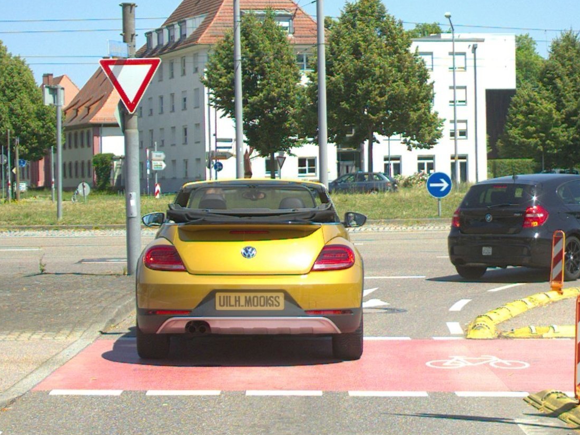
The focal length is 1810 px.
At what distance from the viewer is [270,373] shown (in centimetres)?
1352

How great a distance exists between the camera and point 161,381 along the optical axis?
13175 millimetres

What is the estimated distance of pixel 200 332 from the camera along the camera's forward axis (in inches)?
533

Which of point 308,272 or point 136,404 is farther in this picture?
point 308,272

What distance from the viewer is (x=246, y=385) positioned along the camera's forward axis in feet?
42.5

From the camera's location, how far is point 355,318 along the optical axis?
13479 millimetres

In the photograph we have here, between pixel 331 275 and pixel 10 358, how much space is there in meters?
2.89

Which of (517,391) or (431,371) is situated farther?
(431,371)

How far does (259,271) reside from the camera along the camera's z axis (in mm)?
13422

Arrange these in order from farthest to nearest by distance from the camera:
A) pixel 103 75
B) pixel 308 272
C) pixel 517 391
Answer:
pixel 103 75, pixel 308 272, pixel 517 391

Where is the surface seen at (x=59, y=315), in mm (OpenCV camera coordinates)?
(-2253, 952, 17696)

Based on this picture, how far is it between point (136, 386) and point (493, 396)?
8.20ft

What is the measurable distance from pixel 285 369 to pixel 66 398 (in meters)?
2.30

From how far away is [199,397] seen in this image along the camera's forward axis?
39.7ft

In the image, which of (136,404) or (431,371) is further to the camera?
(431,371)

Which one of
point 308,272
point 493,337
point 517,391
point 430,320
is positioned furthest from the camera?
point 430,320

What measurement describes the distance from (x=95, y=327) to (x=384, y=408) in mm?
5864

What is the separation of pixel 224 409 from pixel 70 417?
39.8 inches

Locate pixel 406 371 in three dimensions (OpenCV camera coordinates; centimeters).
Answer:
(90, 117, 1383)

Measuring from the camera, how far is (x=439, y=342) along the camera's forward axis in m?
16.2

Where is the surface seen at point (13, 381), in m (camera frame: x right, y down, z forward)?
(-2.00, 1.18, 13.17)

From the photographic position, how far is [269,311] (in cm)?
1337

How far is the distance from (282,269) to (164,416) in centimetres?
256
